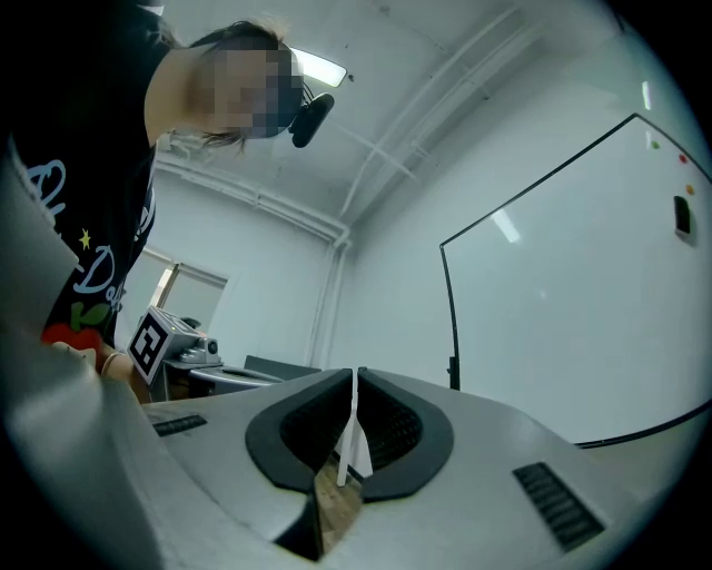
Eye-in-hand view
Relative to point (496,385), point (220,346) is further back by 0.90 m.
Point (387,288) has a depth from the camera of 1.62 m.
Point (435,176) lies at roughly 1.45 m from the camera.
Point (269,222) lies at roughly 2.03 m from the camera.
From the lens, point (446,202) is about 1.24 m away.
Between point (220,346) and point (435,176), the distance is 2.70 m.
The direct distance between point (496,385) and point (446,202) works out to 1.36 m.
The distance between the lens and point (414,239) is 1.49 m.
